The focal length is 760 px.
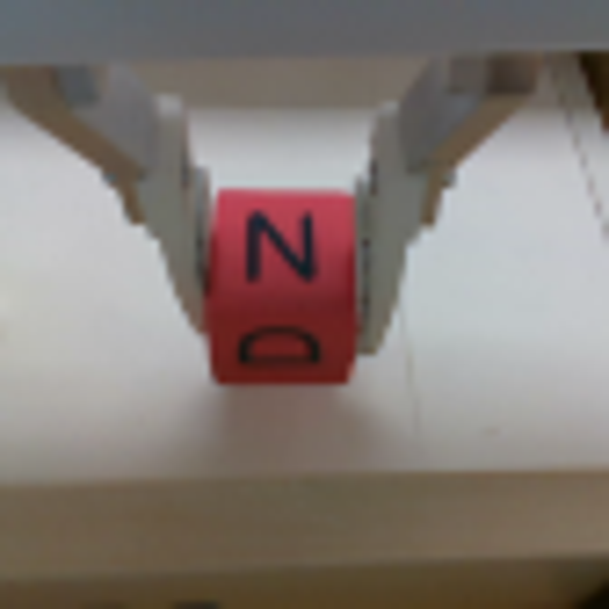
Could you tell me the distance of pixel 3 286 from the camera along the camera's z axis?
23.8cm

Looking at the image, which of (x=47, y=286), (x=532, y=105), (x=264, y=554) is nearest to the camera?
(x=264, y=554)

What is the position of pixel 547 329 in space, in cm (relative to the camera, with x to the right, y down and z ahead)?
(7.3, 0.8, 23.7)

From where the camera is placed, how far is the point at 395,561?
128 mm

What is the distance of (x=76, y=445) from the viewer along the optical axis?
20.9 cm

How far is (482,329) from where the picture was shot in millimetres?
236

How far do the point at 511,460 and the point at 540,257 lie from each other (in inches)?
2.98

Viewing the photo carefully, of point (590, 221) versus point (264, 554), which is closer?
point (264, 554)

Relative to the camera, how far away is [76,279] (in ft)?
0.791

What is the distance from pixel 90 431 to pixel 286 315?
6.6cm

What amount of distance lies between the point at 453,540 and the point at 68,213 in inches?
7.05

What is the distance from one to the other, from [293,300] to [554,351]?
89mm

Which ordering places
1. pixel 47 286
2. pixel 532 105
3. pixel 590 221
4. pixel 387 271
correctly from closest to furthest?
pixel 387 271 < pixel 47 286 < pixel 590 221 < pixel 532 105

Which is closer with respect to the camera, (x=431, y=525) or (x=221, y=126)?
(x=431, y=525)

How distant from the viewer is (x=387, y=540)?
0.129 meters

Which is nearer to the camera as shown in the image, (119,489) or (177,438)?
(119,489)

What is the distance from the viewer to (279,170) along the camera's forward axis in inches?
10.72

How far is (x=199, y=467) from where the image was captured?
0.206 m

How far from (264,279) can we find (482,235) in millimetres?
96

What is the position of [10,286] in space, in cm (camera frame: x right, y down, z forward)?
(-9.3, -0.6, 23.8)

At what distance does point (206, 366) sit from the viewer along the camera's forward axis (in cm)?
22.4

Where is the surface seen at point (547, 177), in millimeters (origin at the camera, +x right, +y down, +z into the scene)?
(84, -46, 275)

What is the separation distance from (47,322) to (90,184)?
5.7 centimetres
